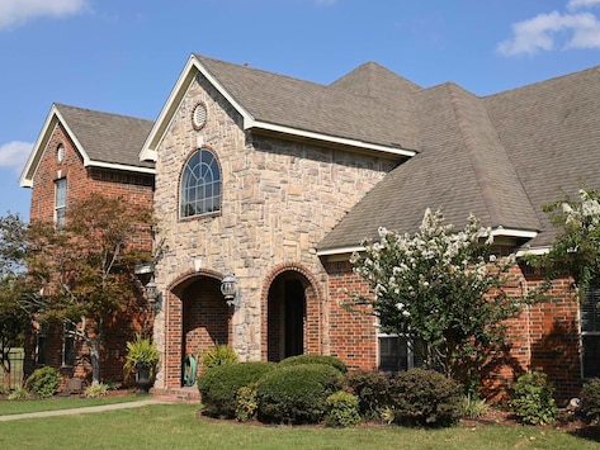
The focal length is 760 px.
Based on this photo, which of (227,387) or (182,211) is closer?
(227,387)

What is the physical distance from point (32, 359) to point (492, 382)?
15.3 m

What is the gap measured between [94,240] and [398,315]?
997cm

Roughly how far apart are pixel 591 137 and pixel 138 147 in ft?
42.8

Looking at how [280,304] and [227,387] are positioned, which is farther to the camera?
[280,304]

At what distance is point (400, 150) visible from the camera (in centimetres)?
1962

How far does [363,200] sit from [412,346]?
19.0 feet

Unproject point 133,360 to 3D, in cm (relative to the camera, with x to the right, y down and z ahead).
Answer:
(-419, 343, 1953)

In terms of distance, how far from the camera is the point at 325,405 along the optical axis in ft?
43.8

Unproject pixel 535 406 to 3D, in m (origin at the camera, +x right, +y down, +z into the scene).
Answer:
(3.93, 3.03, 12.60)

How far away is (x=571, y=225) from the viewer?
1127 cm

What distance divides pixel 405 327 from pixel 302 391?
6.99 ft

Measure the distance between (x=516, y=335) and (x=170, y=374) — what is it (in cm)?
933

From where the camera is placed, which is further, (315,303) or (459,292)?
(315,303)

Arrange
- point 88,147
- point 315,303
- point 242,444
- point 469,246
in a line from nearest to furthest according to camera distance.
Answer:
point 242,444, point 469,246, point 315,303, point 88,147

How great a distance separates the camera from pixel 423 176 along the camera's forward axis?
18.3m

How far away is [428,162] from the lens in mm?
18925

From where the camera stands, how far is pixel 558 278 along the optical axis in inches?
557

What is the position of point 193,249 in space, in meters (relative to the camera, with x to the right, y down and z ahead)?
(-2.67, 0.60, 19.30)

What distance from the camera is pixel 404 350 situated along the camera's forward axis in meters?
16.5

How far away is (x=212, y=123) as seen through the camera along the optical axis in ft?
62.8

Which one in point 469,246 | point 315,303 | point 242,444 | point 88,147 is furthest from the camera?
point 88,147

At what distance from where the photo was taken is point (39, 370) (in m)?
21.2
